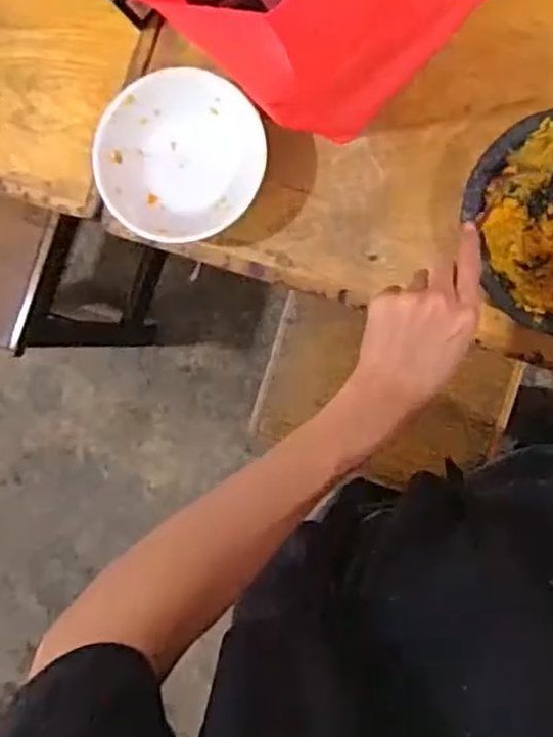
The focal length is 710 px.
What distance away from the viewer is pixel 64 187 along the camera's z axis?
0.71 meters

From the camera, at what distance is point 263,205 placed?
65.2 cm

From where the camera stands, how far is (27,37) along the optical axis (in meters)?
0.70

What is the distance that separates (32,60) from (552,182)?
517mm

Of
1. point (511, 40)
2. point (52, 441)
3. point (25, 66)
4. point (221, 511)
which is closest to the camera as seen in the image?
point (221, 511)

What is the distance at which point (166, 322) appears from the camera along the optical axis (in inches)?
55.92

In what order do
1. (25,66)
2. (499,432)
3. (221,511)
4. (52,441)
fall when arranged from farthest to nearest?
(52,441), (499,432), (25,66), (221,511)

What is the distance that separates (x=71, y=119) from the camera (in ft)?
2.34

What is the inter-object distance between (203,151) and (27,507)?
1.05 m

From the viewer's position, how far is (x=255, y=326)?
4.319 feet

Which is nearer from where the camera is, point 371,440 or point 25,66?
point 371,440

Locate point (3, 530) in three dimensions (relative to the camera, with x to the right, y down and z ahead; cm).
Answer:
(-53.4, 31.1, 152.0)

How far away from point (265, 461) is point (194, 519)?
0.06 meters

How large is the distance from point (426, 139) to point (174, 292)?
845 millimetres

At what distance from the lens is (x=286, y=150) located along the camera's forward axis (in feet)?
2.08

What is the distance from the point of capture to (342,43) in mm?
497

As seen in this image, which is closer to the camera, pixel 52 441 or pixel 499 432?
pixel 499 432

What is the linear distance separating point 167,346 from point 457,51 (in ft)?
3.02

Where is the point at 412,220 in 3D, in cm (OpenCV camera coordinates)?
(12.9, -14.1, 64.6)

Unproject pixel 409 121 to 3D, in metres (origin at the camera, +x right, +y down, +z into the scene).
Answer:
(0.126, -0.235, 0.638)

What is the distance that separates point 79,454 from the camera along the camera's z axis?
1.49 m

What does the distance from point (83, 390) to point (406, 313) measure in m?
1.08

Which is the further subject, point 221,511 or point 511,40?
point 511,40
